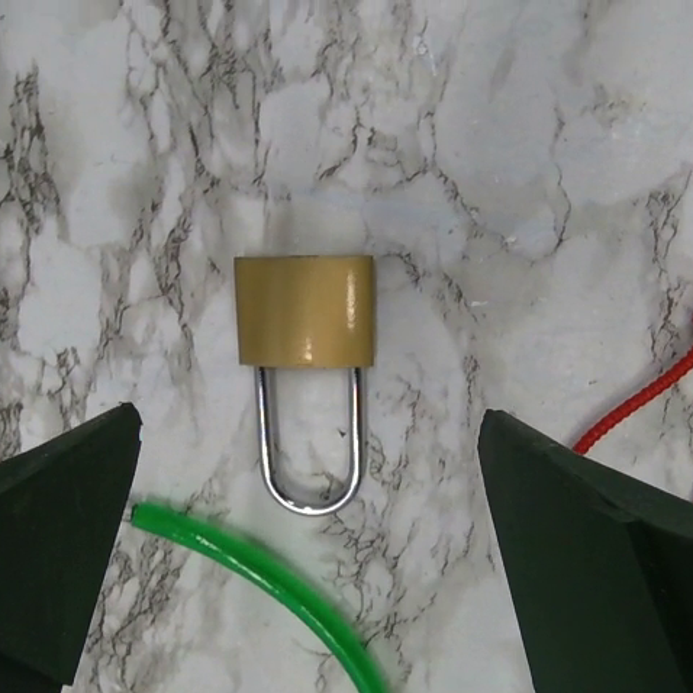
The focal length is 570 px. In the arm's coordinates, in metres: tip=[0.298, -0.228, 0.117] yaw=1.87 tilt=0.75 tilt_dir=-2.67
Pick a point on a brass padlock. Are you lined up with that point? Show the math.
Brass padlock: at (305, 308)
Where the gripper would land, going straight down: (351, 372)
Gap right in the picture: about -0.017 m
Gap up in the picture: about 0.026 m
Picture right, in the arm's axes = (cos(yaw), sin(yaw)) = (cos(1.87), sin(1.87)) = (-0.295, 0.956)
Picture up, in the arm's axes = (-sin(yaw), cos(yaw)) = (-0.956, -0.295)
Move = gap right * picture right + gap up * picture up = -0.017 * (-0.295, 0.956) + 0.026 * (-0.956, -0.295) = (-0.020, -0.024) m
Goal = tip + move = (0.298, -0.228) + (-0.020, -0.024) = (0.278, -0.252) m
Distance to move = sqrt((-0.020)^2 + (-0.024)^2) = 0.031 m
Lined up (within 0.02 m)? 0.031 >= 0.02, so no
